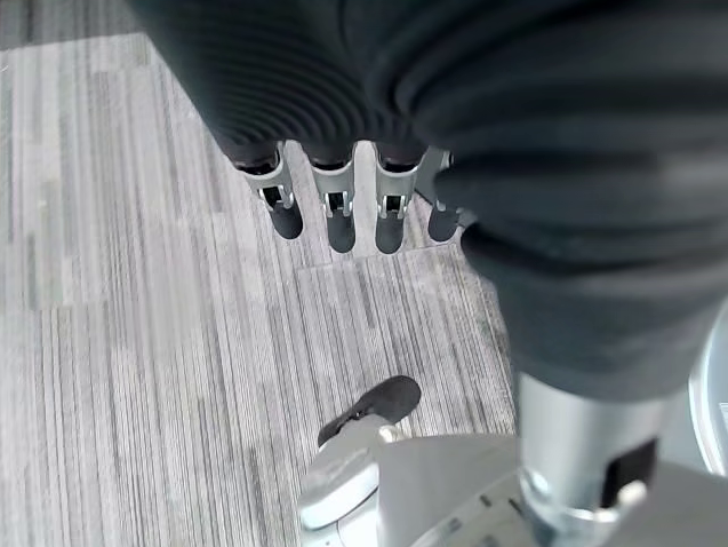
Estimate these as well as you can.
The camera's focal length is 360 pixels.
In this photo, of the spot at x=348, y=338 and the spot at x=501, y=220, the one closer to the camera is the spot at x=501, y=220.
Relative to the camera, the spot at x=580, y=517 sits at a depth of 3.4 inches.
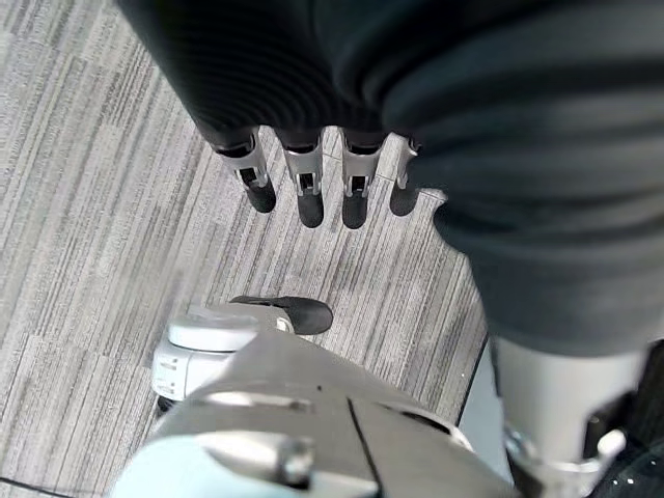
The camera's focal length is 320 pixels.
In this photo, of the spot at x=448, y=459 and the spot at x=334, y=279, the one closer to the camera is the spot at x=448, y=459.
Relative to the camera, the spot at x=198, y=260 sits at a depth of 21.2 inches.
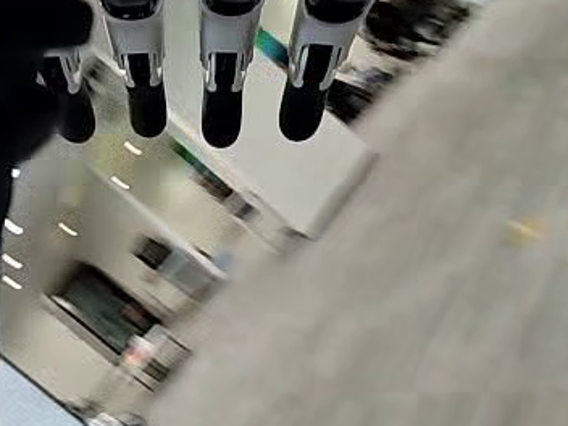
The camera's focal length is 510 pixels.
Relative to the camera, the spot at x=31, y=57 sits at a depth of 2.2 inches.
